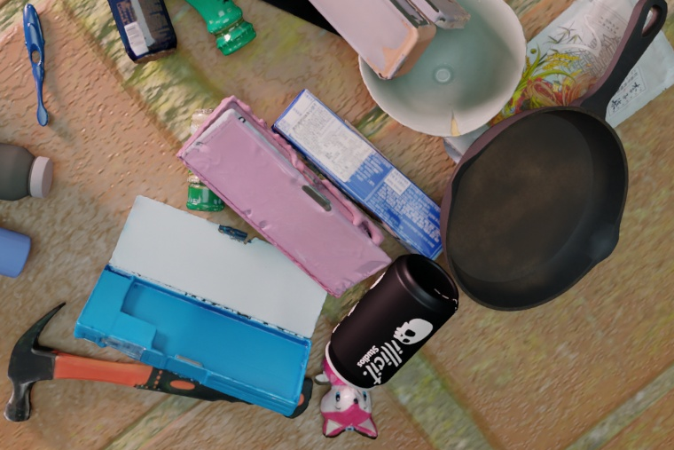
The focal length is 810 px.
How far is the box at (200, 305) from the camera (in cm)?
89.0
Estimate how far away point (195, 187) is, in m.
0.857
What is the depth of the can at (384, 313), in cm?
85.8
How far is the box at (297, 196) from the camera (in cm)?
83.3
